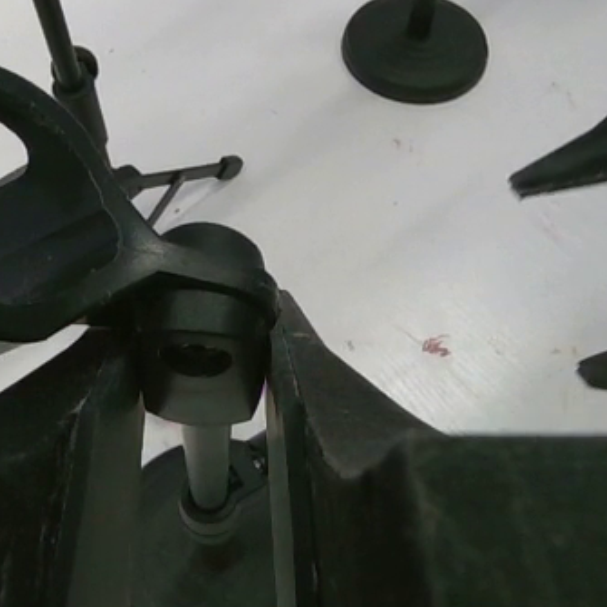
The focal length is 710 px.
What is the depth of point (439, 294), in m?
0.435
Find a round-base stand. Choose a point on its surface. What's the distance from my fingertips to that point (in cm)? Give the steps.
Where the fingertips would meet: pixel (209, 308), depth ≈ 14.9 cm
Round-base stand: pixel (435, 69), depth ≈ 52.1 cm
Ahead = object depth - fingertip depth = 52.1 - 14.9 = 37.2 cm
Right of the fingertips ≈ 15.0 cm
Down from the fingertips ≈ -12.8 cm
Straight-line distance = √(ahead² + right² + down²) = √(37.2² + 15.0² + (-12.8)²) = 42.1 cm
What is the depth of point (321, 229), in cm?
46.2
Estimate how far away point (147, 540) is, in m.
0.347
